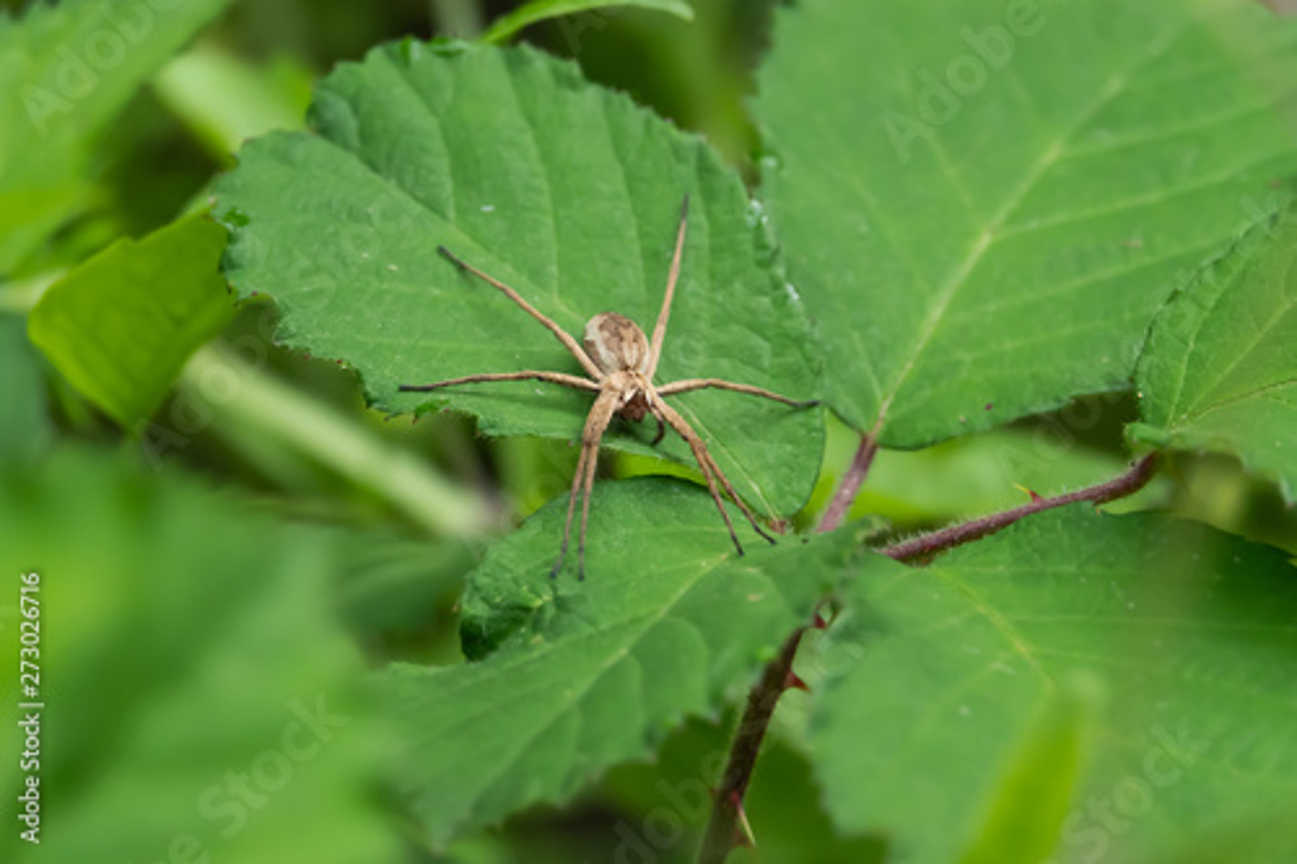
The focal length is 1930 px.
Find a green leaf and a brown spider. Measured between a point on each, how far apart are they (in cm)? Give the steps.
Green leaf: pixel (525, 229), depth ≈ 20.7 cm
Brown spider: pixel (618, 390), depth ≈ 20.5 cm
Difference across the image ≈ 2.0 cm
Depth difference = 20.7 − 20.5 = 0.2 cm
Total distance = √(difference across the image² + depth difference²) = √(2.0² + 0.2²) = 2.0 cm
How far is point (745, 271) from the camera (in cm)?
20.4
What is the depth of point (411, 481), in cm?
29.4
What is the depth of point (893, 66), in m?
0.24
